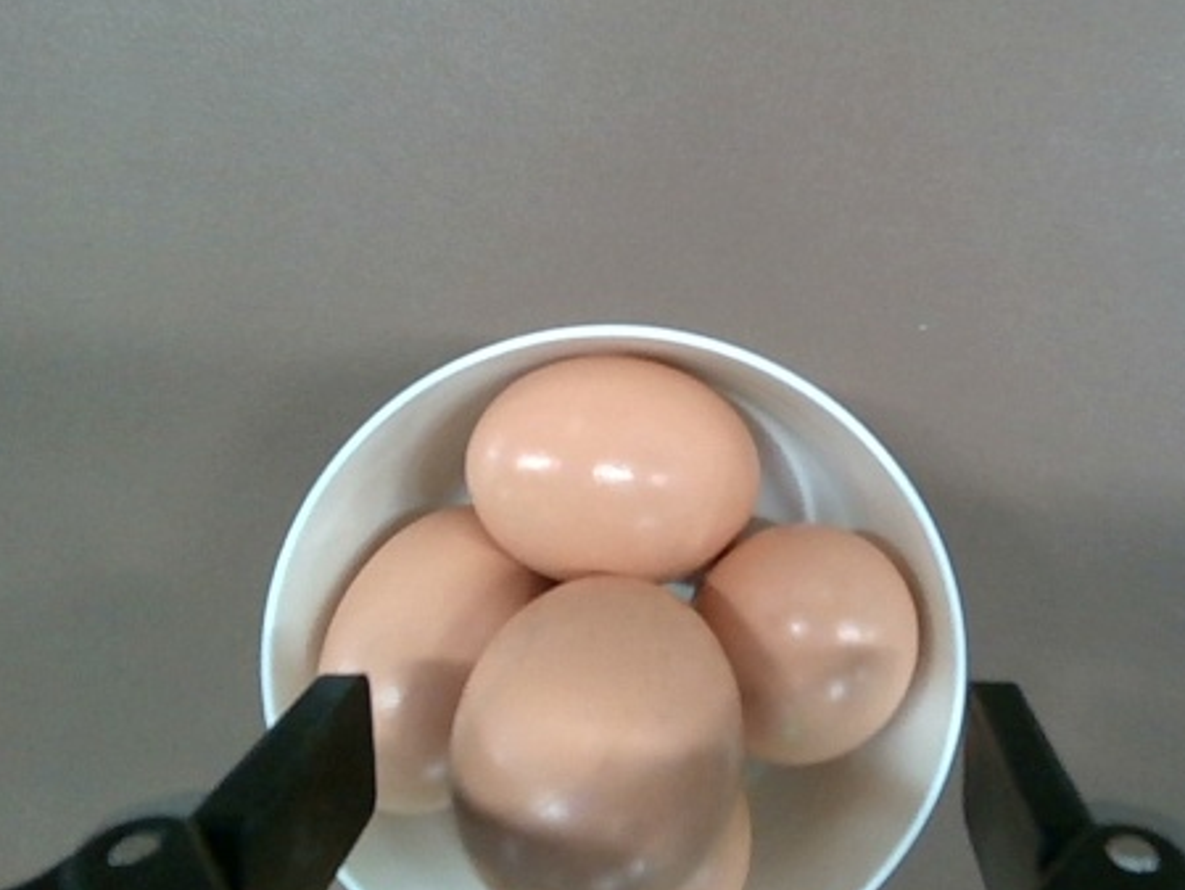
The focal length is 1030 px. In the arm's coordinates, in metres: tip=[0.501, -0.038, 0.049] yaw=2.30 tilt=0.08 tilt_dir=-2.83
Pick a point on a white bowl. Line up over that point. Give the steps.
White bowl: pixel (911, 569)
Spot straight below the gripper: (678, 703)
Offset right in the picture ≈ 0.041 m
Offset up in the picture ≈ 0.016 m
Picture right, in the arm's axes = (cos(yaw), sin(yaw)) = (cos(2.30), sin(2.30)) = (-0.666, 0.746)
Picture up, in the arm's axes = (-sin(yaw), cos(yaw)) = (-0.746, -0.666)
Move = offset right · picture right + offset up · picture up = 0.041 · (-0.666, 0.746) + 0.016 · (-0.746, -0.666) = (-0.039, 0.020) m
Target = tip + move = (0.501, -0.038) + (-0.039, 0.020) = (0.462, -0.018) m
Length of the move = √((-0.039)² + 0.020²) = 0.044 m
Already lined up (within 0.02 m)? 0.044 ≥ 0.02, so no
